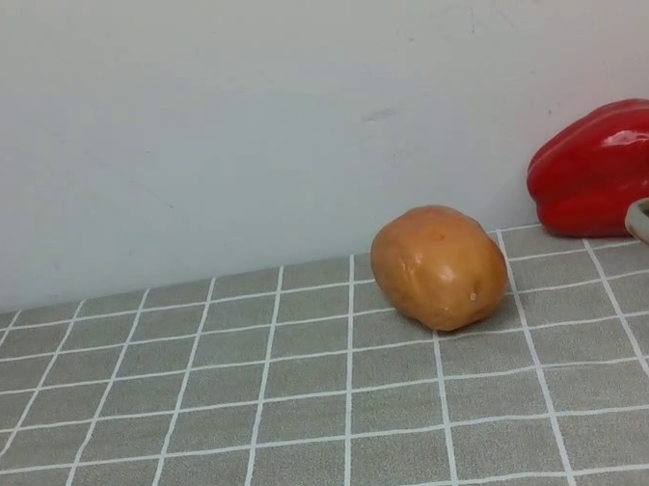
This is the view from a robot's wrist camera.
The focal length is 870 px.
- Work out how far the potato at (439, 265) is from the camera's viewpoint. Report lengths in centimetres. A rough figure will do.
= 46
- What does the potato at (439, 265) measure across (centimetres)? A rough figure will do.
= 6
